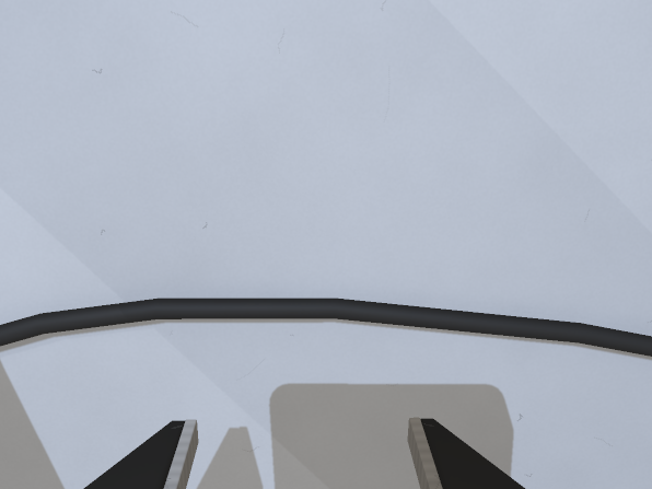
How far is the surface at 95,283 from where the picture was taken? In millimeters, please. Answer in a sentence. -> The distance from the camera to the surface at 95,283 is 140 mm.
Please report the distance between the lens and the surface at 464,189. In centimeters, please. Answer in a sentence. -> The surface at 464,189 lies at roughly 14 cm from the camera.
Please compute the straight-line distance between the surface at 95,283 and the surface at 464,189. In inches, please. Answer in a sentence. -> A straight line from the surface at 95,283 to the surface at 464,189 would be 4 in long.
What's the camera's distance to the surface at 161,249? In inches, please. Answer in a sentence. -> From the viewpoint of this photo, the surface at 161,249 is 5 in away.
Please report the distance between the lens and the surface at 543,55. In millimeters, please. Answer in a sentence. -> The camera is separated from the surface at 543,55 by 128 mm.
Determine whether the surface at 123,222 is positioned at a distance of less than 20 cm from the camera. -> Yes
